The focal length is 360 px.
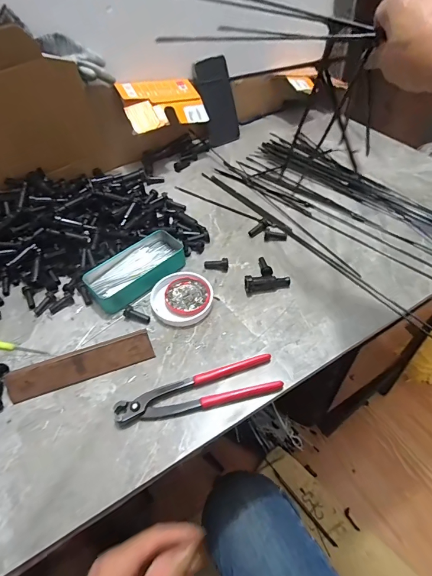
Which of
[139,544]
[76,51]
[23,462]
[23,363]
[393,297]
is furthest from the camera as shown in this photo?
[76,51]

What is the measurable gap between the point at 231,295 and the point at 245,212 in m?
0.20

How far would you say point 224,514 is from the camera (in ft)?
1.78

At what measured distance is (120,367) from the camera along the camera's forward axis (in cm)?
46.3

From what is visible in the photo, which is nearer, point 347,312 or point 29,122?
point 347,312

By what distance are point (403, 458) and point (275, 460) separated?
1.356 feet

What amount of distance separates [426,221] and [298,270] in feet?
0.83

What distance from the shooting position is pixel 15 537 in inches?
13.69

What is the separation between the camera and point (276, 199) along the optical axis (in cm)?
69.1

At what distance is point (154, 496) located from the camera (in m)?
1.02

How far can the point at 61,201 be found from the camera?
702 millimetres

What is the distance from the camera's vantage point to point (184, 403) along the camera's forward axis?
424 millimetres

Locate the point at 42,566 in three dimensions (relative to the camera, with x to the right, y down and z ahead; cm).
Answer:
(-44.5, 71.1, 89.9)

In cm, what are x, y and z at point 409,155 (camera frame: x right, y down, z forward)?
(40.2, -27.5, 77.2)

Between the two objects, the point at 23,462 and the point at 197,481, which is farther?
the point at 197,481

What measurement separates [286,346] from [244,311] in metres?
0.08

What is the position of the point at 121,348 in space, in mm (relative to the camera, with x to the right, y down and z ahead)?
(-122, 78, 462)

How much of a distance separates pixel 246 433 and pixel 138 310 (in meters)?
0.78

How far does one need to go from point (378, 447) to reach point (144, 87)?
1198 millimetres

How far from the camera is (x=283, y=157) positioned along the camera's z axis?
0.78 meters

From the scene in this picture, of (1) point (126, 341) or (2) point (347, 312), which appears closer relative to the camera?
(1) point (126, 341)

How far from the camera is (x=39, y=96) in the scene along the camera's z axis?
2.695ft

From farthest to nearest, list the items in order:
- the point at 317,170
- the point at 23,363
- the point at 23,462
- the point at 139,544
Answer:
the point at 317,170
the point at 23,363
the point at 23,462
the point at 139,544
